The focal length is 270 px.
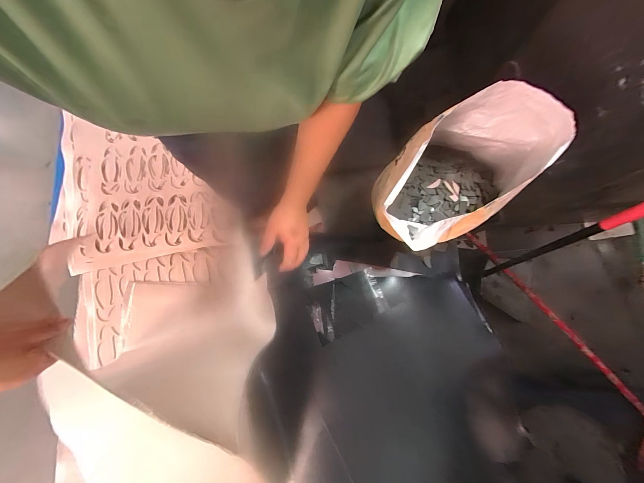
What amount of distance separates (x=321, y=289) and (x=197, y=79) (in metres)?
0.687

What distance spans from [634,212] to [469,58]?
0.869 metres

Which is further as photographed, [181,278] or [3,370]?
[181,278]

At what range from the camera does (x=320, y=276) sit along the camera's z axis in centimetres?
86.3

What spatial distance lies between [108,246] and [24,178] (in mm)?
690

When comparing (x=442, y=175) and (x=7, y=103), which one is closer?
(x=442, y=175)

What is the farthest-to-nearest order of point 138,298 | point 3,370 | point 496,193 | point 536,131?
point 138,298 → point 496,193 → point 536,131 → point 3,370

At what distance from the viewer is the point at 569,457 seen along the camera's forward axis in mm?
949

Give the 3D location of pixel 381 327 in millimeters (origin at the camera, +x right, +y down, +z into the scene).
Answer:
(173, 250, 793)

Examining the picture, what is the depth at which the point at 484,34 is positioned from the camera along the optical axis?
1021 mm

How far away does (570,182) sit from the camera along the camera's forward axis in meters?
0.745

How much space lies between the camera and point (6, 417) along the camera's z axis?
1.065 meters

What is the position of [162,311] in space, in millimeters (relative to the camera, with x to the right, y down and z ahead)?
(-562, 246, 958)

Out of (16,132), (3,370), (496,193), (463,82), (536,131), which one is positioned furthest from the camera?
(16,132)

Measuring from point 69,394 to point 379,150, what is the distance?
1382 millimetres

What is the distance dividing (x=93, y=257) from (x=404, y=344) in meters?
1.133

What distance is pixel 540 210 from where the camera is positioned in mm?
884

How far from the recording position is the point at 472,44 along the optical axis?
1.063 metres

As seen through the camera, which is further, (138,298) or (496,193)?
(138,298)

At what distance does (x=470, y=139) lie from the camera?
0.765 m

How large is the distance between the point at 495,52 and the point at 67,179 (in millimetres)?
1697

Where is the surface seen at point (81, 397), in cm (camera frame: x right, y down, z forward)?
(-63.3, 41.1, 71.7)

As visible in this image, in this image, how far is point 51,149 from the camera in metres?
1.306
